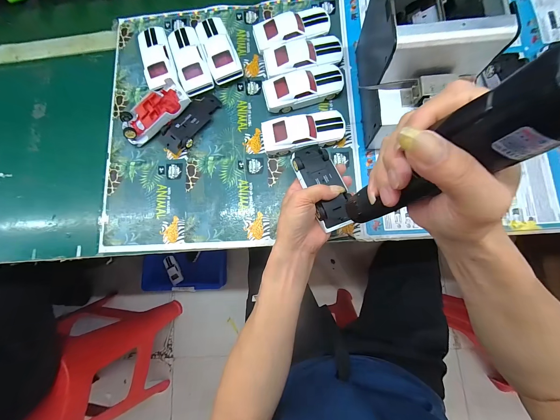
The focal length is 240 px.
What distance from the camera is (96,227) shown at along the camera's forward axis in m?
0.400

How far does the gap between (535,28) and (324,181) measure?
1.484 feet

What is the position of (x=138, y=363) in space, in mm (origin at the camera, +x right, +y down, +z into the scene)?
(-509, 552, 848)

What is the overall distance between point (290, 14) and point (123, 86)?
0.326 meters

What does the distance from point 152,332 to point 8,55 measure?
0.891 meters

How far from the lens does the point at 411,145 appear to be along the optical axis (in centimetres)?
11.9

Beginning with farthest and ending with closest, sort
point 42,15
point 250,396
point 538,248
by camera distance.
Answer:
point 538,248 > point 42,15 > point 250,396

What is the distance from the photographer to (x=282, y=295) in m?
0.306

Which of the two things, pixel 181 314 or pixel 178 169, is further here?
pixel 181 314

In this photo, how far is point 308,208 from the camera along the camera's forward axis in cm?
29.5

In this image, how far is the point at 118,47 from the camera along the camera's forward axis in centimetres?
45.0

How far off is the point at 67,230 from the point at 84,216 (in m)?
0.039

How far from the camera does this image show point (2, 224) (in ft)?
1.379

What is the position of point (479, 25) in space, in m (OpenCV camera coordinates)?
(0.205, -0.190, 0.243)

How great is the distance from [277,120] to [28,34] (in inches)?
24.85

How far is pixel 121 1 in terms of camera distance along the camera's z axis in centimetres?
49.9

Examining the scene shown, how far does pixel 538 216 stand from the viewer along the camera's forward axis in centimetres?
34.5

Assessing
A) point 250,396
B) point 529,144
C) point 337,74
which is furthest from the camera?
point 337,74

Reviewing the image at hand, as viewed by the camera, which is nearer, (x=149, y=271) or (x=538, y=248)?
(x=538, y=248)

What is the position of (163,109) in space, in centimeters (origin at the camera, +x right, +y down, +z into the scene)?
(-19.4, -16.8, 39.3)

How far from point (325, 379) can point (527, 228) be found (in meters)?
0.395

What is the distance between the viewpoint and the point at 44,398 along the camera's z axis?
59.4 centimetres
